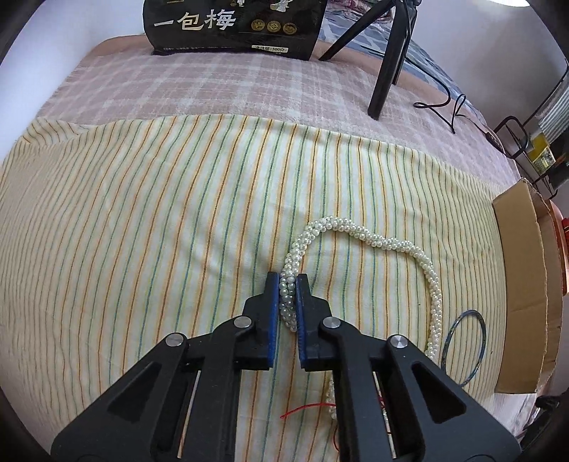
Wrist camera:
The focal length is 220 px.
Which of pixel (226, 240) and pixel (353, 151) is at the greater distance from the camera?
pixel (353, 151)
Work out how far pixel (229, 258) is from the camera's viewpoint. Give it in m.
about 0.113 metres
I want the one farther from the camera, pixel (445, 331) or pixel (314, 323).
pixel (445, 331)
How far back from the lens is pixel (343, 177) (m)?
about 0.149 metres
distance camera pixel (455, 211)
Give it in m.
about 0.163 metres
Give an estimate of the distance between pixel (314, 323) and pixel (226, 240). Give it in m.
about 0.065 metres
